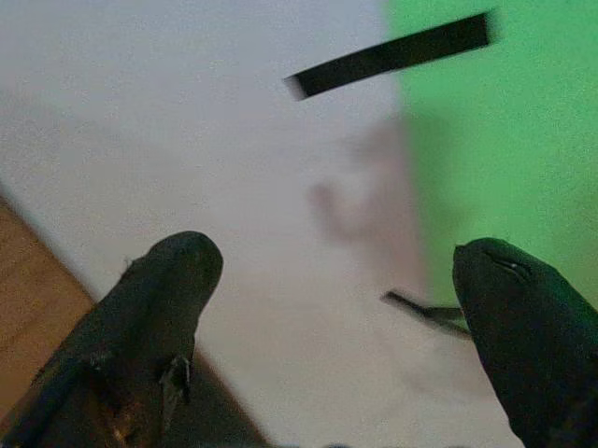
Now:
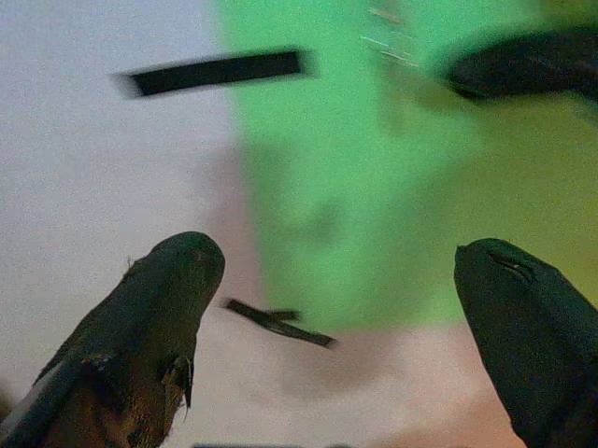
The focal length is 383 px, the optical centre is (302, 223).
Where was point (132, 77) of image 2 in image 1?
[295, 77]
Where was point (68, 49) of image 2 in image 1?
[240, 61]
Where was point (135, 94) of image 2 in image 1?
[297, 96]
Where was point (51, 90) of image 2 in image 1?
[228, 100]
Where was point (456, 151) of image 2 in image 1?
out of view
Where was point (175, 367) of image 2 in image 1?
on the gripper
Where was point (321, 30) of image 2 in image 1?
out of view
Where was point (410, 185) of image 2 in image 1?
out of view
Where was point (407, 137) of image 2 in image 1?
out of view
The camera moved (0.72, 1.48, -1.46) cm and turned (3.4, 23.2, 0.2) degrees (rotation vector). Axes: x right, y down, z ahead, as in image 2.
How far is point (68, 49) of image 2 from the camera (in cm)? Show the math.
Same point in image 1: (240, 61)
Lens distortion: small
Corrected for the turn = (240, 61) rotated by (-3.4, -23.2, -0.2) degrees = (63, 64)
Parallax in y = 64 - 49 = 15 px
Pixels from centre = 64 - 223 = -159 px
Depth = (focal length * move down - pixels from centre * move ahead) / parallax = (383 * 1.48 - (-159) * (-1.46)) / 15 = (566.84 - 232.14) / 15 = 334.7 / 15 = 22.3 cm
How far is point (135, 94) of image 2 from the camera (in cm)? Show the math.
Same point in image 1: (297, 96)
Lens distortion: small
Corrected for the turn = (297, 96) rotated by (-3.4, -23.2, -0.2) degrees = (133, 111)
Parallax in y = 111 - 94 = 17 px
Pixels from centre = 111 - 223 = -112 px
Depth = (focal length * move down - pixels from centre * move ahead) / parallax = (383 * 1.48 - (-112) * (-1.46)) / 17 = (566.84 - 163.52) / 17 = 403.32 / 17 = 23.7 cm
